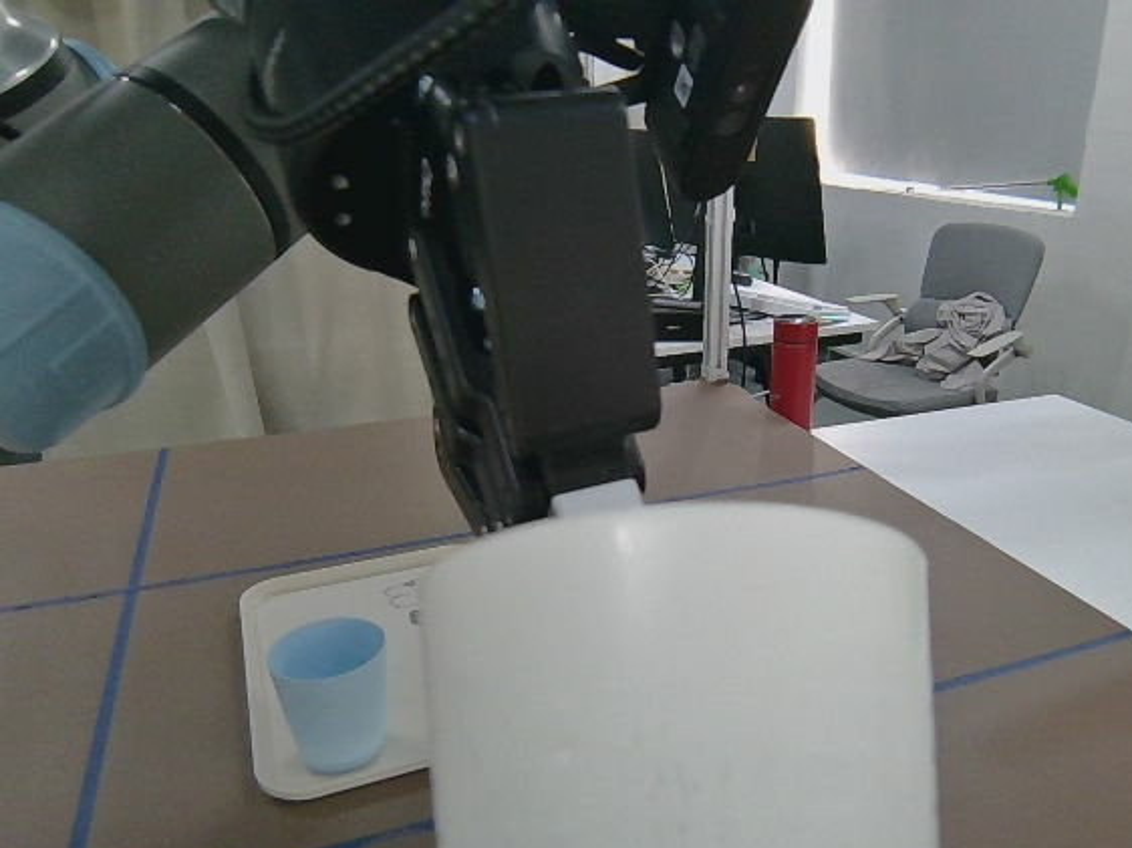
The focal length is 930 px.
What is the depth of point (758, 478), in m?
1.100
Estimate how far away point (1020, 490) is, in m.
1.321
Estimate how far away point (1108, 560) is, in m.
1.127
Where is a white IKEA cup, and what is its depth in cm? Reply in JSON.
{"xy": [681, 740], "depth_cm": 14.5}
